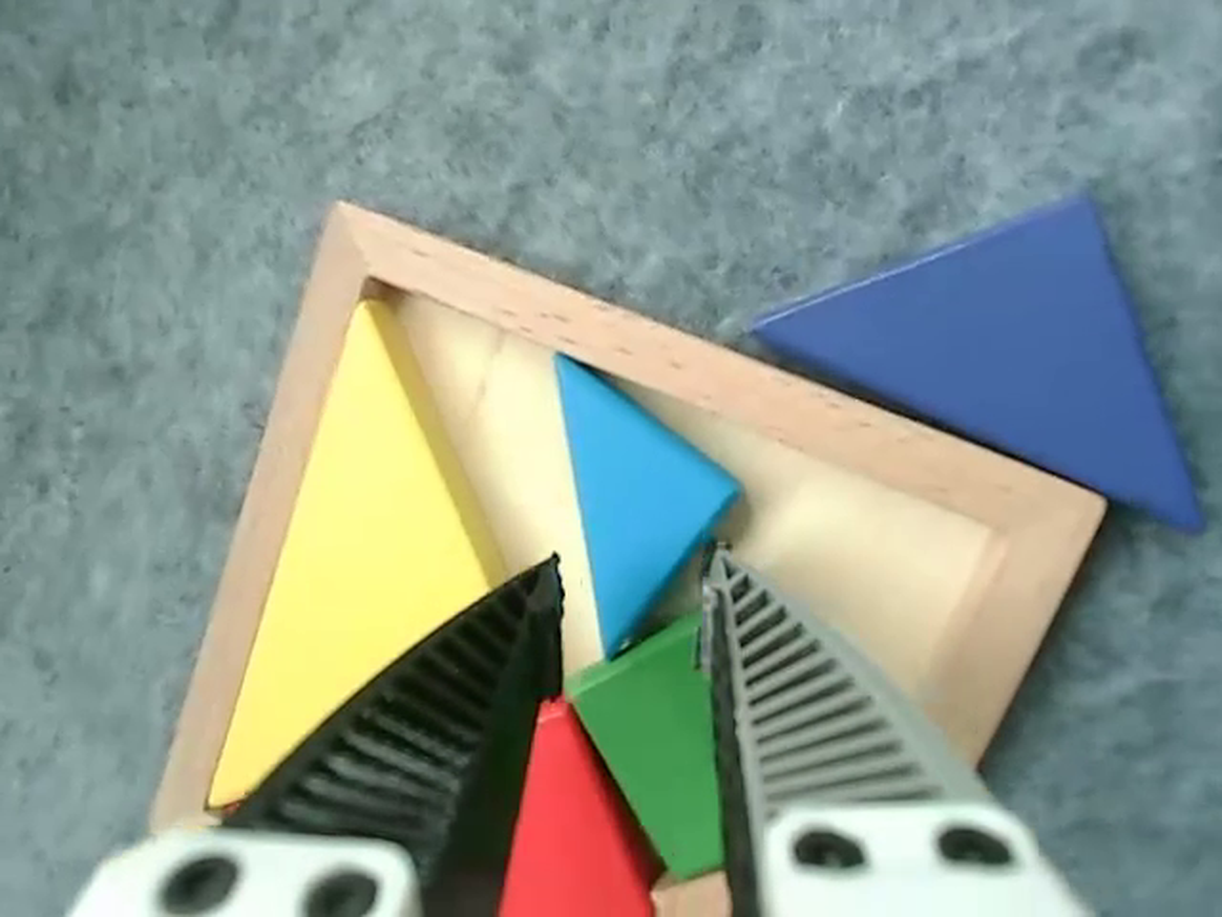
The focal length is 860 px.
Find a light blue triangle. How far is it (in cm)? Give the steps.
Location: (631, 488)
Edge pixels: (579, 508), (734, 483)
Apparent size = √((734 − 579)² + (508 − 483)²) = 157 px
Real size ≈ 2.3 cm
Depth = focal length × real size / apparent size = 860 × 2.3 / 157 = 12.6 cm
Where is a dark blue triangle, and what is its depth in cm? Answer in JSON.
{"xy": [1003, 352], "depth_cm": 11.6}
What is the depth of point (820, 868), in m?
0.073
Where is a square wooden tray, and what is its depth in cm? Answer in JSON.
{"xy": [860, 430], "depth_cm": 12.1}
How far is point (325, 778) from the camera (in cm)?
8.5
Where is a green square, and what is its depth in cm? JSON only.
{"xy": [659, 734], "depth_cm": 13.2}
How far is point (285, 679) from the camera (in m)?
0.148
